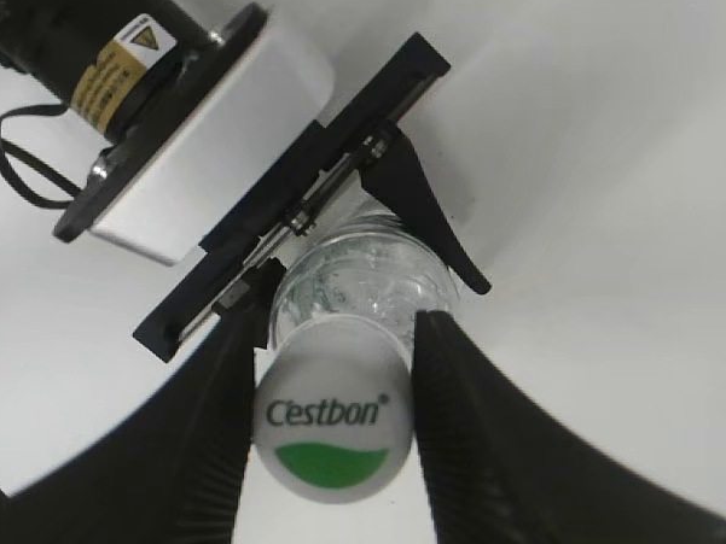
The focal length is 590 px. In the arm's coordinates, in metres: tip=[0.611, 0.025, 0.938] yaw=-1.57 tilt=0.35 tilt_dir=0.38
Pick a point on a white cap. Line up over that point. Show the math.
White cap: pixel (332, 405)
Spot straight below the gripper: (336, 356)
Offset right in the image ≈ 0.000 m
Offset up in the image ≈ -0.007 m
Image right, in the arm's axes = (cos(yaw), sin(yaw)) = (cos(-1.57), sin(-1.57)) = (0.001, -1.000)
Image up, in the arm's axes = (-sin(yaw), cos(yaw)) = (1.000, 0.001)
Move = offset right × image right + offset up × image up = 0.000 × (0.001, -1.000) + (-0.007) × (1.000, 0.001) = (-0.007, 0.000) m
Goal = tip + move = (0.611, 0.025) + (-0.007, 0.000) = (0.604, 0.025) m
Length of the move = √((-0.007)² + 0.000²) = 0.007 m
Lined up before the move (within 0.02 m)? 0.007 < 0.02, so yes
